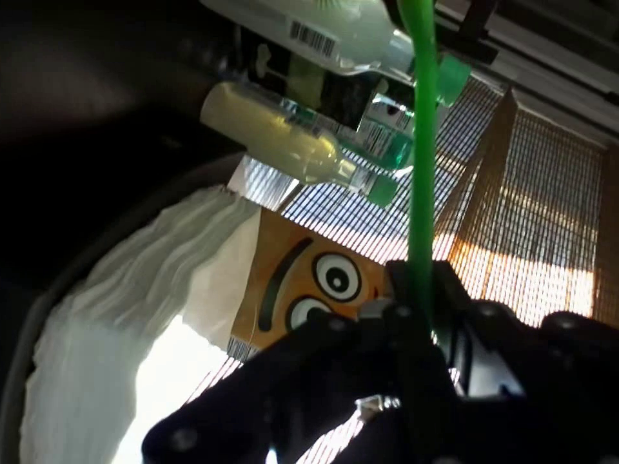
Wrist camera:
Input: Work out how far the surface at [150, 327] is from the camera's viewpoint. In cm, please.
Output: 23
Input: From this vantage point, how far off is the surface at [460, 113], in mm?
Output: 1865
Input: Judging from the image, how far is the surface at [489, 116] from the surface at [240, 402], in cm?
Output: 198
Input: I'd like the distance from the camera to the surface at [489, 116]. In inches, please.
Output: 73
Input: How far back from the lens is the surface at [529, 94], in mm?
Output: 1986
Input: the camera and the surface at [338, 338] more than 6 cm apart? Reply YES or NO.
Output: YES
